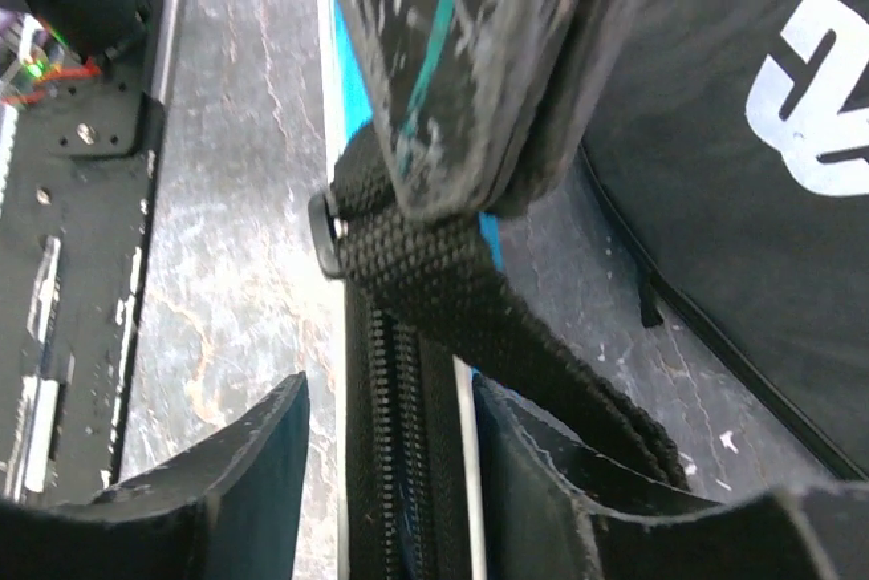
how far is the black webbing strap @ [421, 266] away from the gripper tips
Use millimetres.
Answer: It's 85 millimetres.
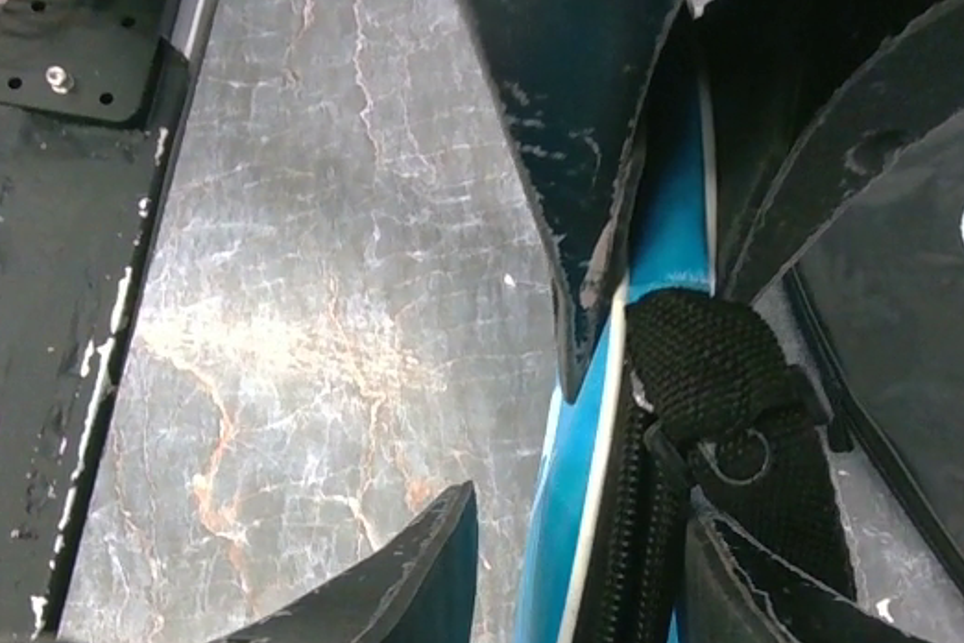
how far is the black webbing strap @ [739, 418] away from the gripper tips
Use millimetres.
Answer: It's 46 millimetres.
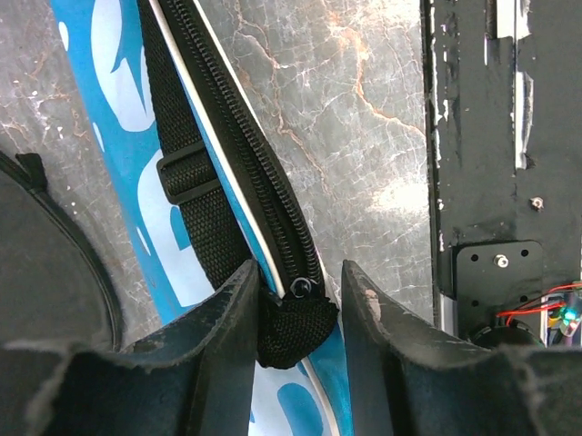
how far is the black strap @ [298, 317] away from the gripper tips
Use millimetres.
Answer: It's 19 millimetres.
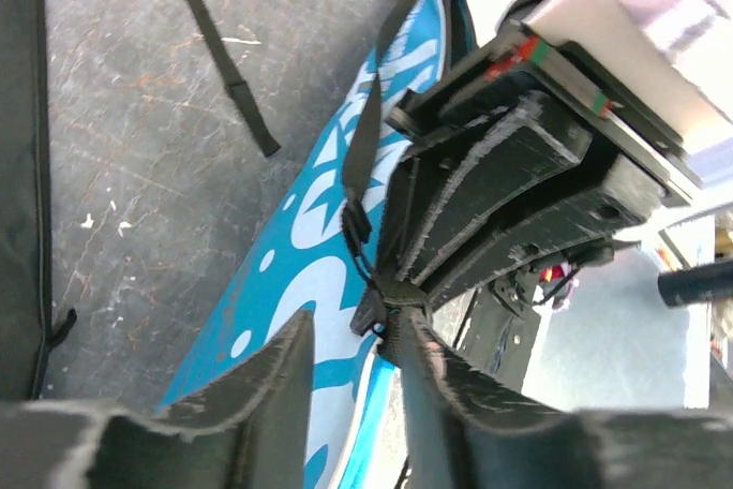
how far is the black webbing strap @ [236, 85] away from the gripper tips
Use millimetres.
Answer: It's 368 millimetres.
